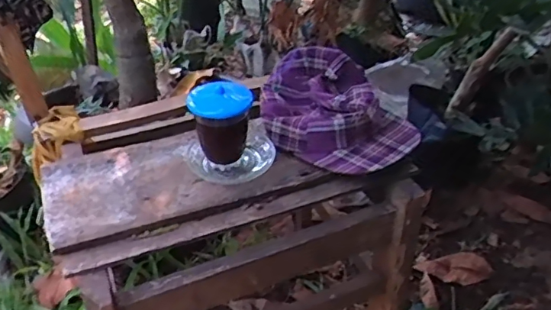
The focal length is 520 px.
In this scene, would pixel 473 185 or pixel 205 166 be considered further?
pixel 473 185

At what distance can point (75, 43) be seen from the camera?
52.63 inches

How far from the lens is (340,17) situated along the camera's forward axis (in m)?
2.052

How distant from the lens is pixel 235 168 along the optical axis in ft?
2.350

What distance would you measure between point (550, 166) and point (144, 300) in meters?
1.185

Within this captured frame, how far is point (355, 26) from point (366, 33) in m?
0.064

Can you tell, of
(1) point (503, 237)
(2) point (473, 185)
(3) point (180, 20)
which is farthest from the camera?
(3) point (180, 20)

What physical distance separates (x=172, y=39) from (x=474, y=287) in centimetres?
145.1

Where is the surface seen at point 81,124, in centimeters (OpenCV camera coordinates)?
(-29.8, -4.7, 80.6)

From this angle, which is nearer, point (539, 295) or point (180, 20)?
point (539, 295)

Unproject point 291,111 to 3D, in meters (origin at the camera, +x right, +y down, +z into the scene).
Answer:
(0.024, -0.066, 0.809)

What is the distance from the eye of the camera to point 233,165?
2.344 ft

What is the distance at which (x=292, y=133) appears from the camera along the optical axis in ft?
2.439

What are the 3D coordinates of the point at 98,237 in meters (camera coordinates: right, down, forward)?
(-0.210, 0.097, 0.620)

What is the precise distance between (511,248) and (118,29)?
106.1cm

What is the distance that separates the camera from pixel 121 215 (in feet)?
2.112

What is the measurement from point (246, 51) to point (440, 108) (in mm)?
863

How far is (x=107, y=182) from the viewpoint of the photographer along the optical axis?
694 millimetres

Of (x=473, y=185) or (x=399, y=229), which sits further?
(x=473, y=185)

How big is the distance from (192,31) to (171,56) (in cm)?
15.7

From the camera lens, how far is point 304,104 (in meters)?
0.832

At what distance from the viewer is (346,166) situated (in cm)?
70.2

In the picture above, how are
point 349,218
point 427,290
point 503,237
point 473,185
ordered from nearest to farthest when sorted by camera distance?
1. point 349,218
2. point 427,290
3. point 503,237
4. point 473,185
